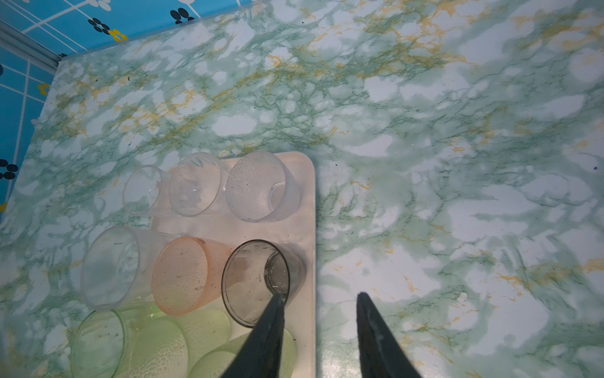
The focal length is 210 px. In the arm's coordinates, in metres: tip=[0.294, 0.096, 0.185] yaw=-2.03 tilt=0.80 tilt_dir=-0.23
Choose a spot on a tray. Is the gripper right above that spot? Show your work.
Tray: pixel (294, 231)
Where the gripper would land: (349, 272)
Error right in the picture: about -0.070 m
Error up in the picture: about 0.047 m
Picture right, in the arm's axes = (cos(yaw), sin(yaw)) = (cos(-2.03), sin(-2.03)) = (-0.443, -0.896)
Picture up, in the arm's axes = (-sin(yaw), cos(yaw)) = (0.896, -0.443)
Move = error right * picture right + error up * picture up = -0.070 * (-0.443, -0.896) + 0.047 * (0.896, -0.443) = (0.073, 0.042) m
New position = tip + move = (0.294, 0.096) + (0.073, 0.042) = (0.367, 0.138) m
Distance to move = sqrt(0.073^2 + 0.042^2) = 0.084 m
Lined up (within 0.02 m)? 0.084 >= 0.02, so no
